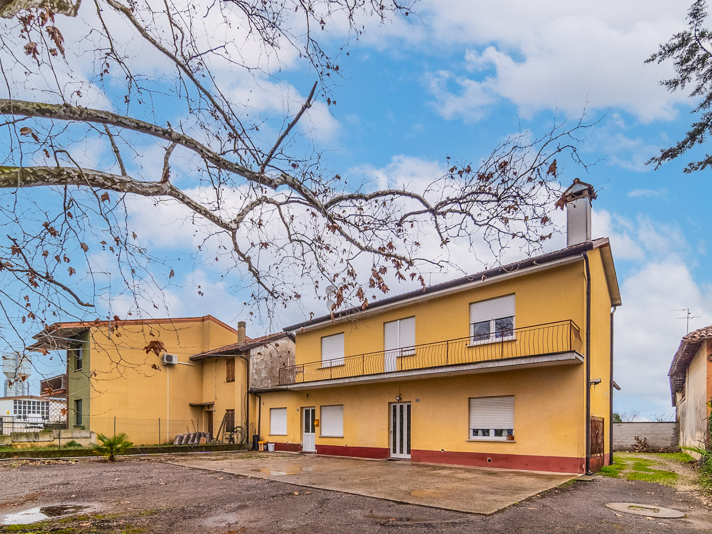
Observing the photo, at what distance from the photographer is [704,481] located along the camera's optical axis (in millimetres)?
11631

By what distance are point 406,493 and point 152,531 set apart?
4891 millimetres

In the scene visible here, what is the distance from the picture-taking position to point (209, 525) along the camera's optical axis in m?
6.78

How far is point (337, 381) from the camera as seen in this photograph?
65.2ft

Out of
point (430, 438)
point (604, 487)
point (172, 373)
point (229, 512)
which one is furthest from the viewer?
point (172, 373)

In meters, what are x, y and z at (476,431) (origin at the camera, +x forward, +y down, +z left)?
(15.58, 5.04, -3.70)

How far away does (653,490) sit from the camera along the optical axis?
422 inches

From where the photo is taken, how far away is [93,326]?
594 centimetres

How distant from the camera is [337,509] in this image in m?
8.00

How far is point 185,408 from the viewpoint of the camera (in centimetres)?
2745

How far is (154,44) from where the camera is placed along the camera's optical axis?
571 centimetres

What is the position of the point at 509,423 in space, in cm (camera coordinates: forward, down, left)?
(1471, 453, -445)

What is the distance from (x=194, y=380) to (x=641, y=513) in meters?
24.2

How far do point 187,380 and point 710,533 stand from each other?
82.8 feet

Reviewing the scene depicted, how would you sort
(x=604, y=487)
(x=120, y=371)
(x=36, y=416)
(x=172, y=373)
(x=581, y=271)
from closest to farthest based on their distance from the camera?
(x=604, y=487) → (x=581, y=271) → (x=120, y=371) → (x=172, y=373) → (x=36, y=416)

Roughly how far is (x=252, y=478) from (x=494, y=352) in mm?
7705

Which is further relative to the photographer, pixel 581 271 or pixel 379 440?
pixel 379 440

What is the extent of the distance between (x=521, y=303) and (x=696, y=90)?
7766 millimetres

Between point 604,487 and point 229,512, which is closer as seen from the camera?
point 229,512

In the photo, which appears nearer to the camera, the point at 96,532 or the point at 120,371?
the point at 96,532

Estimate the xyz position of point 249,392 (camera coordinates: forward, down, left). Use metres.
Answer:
(25.74, 6.37, 5.41)

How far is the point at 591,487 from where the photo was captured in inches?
430

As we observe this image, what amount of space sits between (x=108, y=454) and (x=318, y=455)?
7.91m
